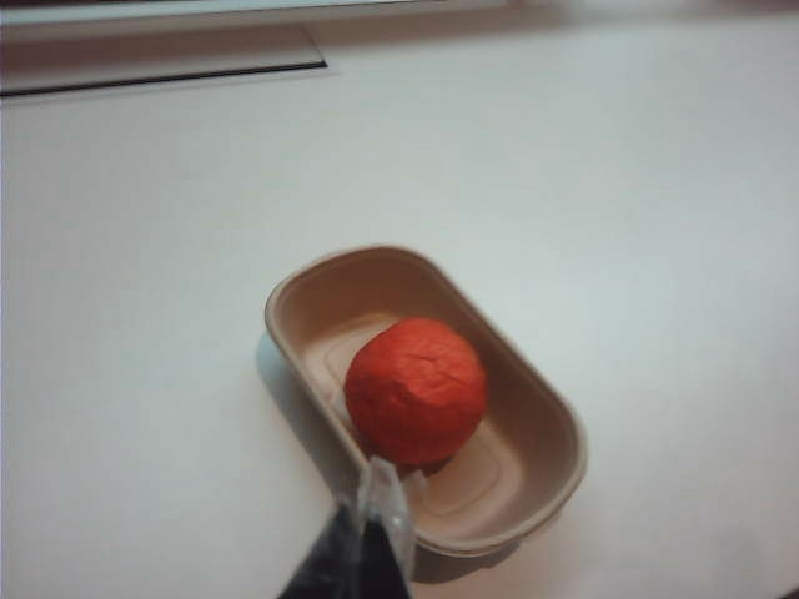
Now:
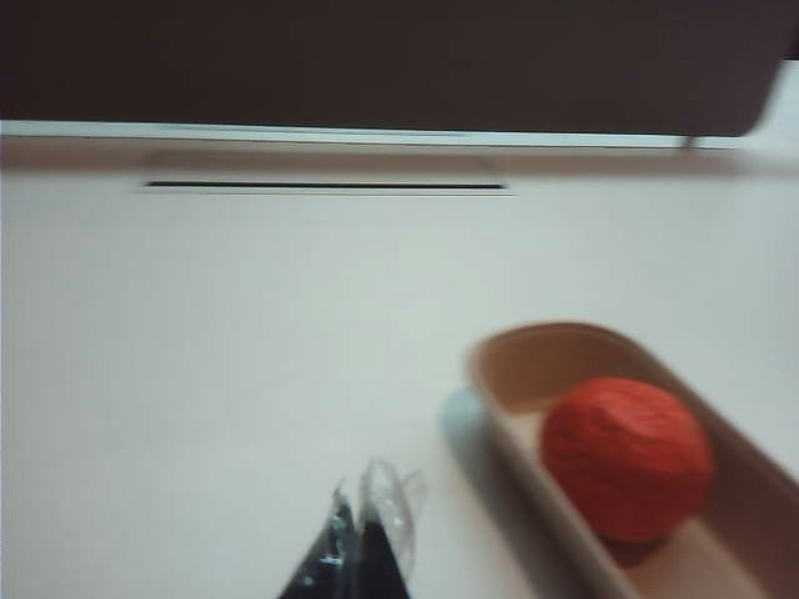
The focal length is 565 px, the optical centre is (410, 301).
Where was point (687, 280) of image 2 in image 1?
[501, 164]
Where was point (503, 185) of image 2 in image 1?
[323, 62]
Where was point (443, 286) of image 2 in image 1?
[259, 202]
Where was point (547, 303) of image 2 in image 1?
[365, 209]
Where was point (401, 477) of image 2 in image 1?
[218, 425]
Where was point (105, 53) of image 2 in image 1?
out of view
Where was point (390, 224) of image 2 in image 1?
[197, 126]
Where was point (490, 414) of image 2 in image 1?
[289, 363]
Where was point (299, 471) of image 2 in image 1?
[113, 438]
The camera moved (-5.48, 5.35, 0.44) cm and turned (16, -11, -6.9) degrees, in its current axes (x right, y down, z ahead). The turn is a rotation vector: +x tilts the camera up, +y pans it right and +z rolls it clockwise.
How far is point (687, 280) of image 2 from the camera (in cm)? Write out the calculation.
Match in image 1: (501, 164)
Lens distortion: small
Without the rotation = (501, 164) rotated by (-16, 11, 6.9) degrees = (621, 340)
Parallax in x = 621 - 687 = -66 px
Pixels from centre = 621 - 410 = 211 px
Depth = (focal length * move right - pixels from centre * move ahead) / parallax = (565 * (-5.48) - 211 * 0.44) / (-66) = (-3096.2 - 92.84) / (-66) = -3189.04 / (-66) = 48.3 cm
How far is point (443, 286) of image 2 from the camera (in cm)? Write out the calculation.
Match in image 1: (259, 202)
Lens distortion: small
Without the rotation = (259, 202) rotated by (-16, 11, 6.9) degrees = (375, 351)
Parallax in x = 375 - 443 = -68 px
Pixels from centre = 375 - 410 = -35 px
Depth = (focal length * move right - pixels from centre * move ahead) / parallax = (565 * (-5.48) - (-35) * 0.44) / (-68) = (-3096.2 - (-15.4)) / (-68) = -3080.8 / (-68) = 45.3 cm
